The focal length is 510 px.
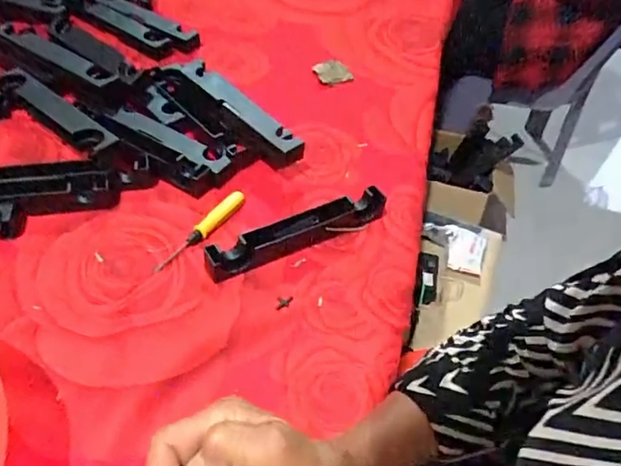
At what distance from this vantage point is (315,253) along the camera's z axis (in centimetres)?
50.9

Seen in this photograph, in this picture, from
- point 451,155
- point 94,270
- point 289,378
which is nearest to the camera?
point 289,378

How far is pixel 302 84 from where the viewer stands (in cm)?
70.7

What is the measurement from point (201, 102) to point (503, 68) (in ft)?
2.612

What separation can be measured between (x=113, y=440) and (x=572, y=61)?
3.817 feet

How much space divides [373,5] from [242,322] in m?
0.755

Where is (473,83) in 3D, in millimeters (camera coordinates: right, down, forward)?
(370, -338, 1164)

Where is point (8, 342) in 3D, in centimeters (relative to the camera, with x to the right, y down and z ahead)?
(-24.2, 8.8, 39.8)

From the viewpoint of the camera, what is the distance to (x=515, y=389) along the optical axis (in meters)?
0.348

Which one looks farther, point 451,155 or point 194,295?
point 451,155

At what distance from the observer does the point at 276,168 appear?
57.3 cm

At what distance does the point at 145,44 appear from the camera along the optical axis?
0.714 m

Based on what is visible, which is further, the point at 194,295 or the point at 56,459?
the point at 194,295

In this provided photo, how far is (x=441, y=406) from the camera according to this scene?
0.329m

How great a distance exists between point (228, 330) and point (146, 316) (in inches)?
2.78

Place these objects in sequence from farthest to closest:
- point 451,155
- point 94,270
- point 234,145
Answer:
point 451,155, point 234,145, point 94,270

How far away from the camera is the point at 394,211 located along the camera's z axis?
561 millimetres

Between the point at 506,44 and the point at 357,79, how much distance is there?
53.7cm

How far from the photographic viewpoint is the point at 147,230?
1.647 ft

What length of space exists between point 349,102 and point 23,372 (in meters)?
0.509

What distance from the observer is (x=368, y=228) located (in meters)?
0.540

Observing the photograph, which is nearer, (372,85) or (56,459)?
(56,459)

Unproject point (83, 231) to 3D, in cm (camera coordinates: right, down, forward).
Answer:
(-22.2, -0.2, 48.7)
